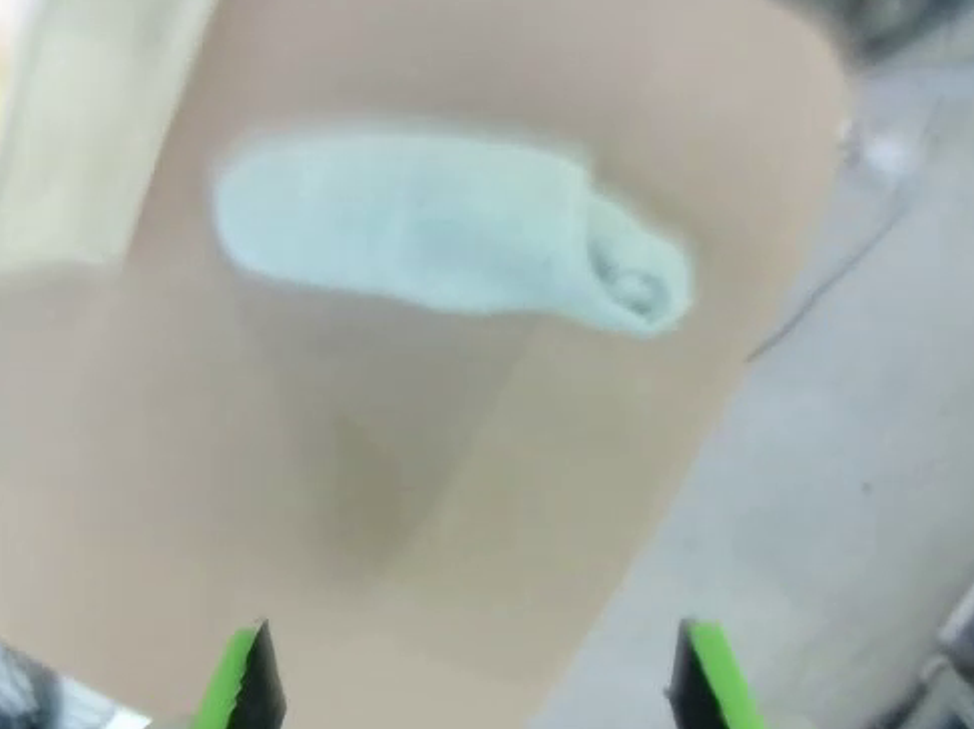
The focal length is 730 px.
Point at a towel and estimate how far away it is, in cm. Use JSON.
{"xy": [447, 221], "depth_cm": 34.4}
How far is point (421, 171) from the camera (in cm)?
33.8
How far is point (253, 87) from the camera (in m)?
0.345
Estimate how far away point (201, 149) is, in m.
0.356
